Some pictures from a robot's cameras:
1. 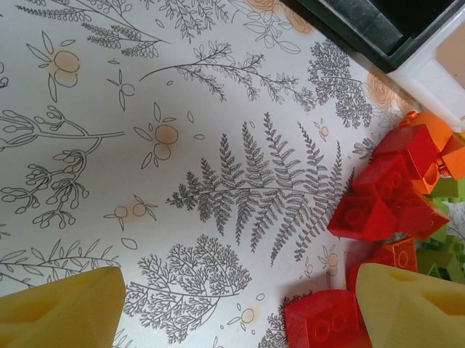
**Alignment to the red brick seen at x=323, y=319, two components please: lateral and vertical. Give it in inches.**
Right: 2.1 in and down: 3.5 in.

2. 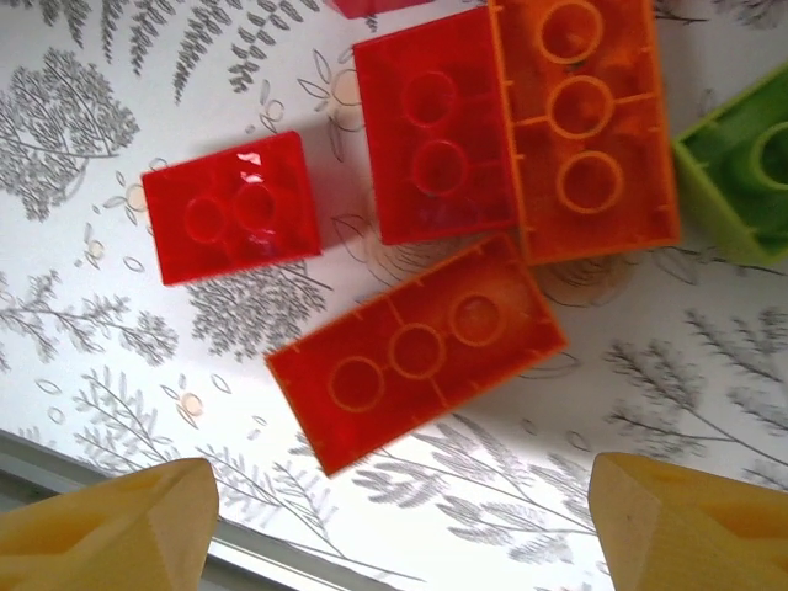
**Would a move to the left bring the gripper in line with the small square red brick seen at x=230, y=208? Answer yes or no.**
Yes.

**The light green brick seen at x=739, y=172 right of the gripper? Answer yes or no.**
Yes.

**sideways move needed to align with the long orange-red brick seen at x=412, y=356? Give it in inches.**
Right: 0.1 in.

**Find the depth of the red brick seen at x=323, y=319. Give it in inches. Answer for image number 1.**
About 7.0 in.

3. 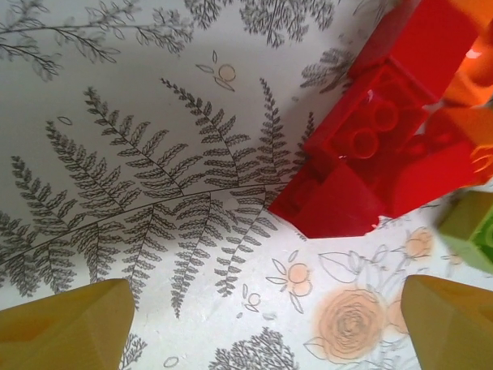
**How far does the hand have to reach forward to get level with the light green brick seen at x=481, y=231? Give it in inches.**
About 2.5 in.

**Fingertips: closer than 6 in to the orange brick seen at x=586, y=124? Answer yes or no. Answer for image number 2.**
Yes.

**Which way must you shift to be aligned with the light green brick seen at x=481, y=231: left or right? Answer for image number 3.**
Right.

